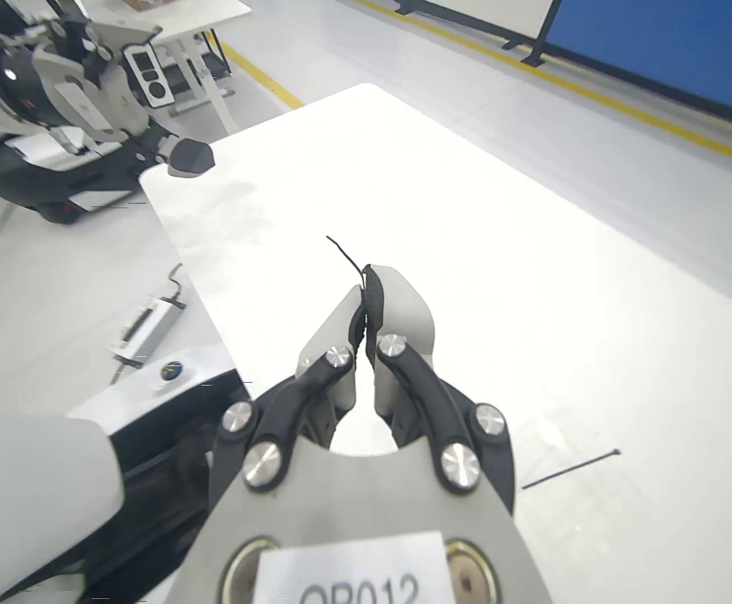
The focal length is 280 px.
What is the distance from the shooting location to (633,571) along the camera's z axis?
9.30 inches

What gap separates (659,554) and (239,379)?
0.792 metres

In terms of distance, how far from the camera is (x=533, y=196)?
45.1 cm

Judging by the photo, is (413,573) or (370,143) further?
(370,143)

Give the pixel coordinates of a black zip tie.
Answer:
(350,260)

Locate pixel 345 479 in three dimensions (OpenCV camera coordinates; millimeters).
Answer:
(-5, 41, 56)

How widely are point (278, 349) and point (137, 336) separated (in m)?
1.033

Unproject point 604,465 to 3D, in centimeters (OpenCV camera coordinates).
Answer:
(25.2, 18.8, 27.6)

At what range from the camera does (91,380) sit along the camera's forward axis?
1040 mm

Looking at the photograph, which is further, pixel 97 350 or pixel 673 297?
pixel 97 350

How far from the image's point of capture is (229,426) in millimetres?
68

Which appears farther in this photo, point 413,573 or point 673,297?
point 673,297

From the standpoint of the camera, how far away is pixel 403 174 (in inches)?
19.09

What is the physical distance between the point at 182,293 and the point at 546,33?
2638 millimetres

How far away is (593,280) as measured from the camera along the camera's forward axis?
14.74 inches

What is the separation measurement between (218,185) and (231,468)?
0.554 metres

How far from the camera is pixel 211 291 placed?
1.248ft

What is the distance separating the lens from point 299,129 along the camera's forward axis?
0.560 meters
